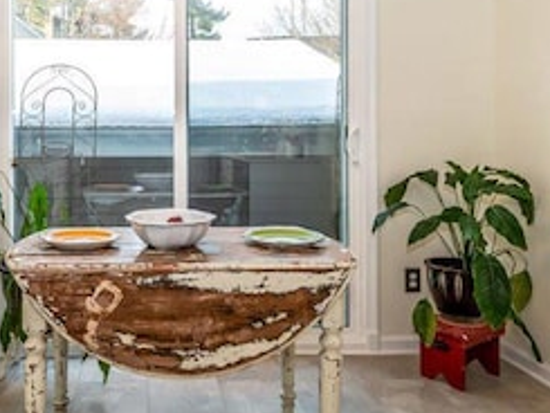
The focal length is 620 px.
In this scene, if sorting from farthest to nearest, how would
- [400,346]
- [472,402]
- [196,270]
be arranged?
[400,346]
[472,402]
[196,270]

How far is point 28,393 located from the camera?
1682 mm

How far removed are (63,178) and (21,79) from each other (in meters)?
0.52

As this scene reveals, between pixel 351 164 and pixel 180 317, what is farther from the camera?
pixel 351 164

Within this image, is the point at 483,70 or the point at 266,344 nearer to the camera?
the point at 266,344

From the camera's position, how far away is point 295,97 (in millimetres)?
3064

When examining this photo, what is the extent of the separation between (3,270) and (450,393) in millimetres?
1854

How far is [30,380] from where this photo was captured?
168cm

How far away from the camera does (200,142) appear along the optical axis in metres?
2.98

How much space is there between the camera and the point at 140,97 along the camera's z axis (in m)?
2.89

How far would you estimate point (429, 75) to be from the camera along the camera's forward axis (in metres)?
3.07

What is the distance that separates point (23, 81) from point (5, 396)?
4.54 ft

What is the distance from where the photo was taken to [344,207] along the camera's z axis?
313 centimetres

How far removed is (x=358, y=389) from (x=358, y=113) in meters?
1.21

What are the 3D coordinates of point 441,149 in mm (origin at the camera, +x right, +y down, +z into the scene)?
(750, -290, 3121)

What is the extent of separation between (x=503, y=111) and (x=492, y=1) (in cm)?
53

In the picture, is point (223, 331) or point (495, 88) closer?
point (223, 331)

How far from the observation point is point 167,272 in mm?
1678

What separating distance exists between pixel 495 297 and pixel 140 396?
138 cm

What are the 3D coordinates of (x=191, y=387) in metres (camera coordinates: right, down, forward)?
(-0.36, 0.71, 2.60)

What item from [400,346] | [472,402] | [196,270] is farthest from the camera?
[400,346]

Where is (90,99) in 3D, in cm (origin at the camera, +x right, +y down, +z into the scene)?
(-89, -51, 285)

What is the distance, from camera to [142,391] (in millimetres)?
2528
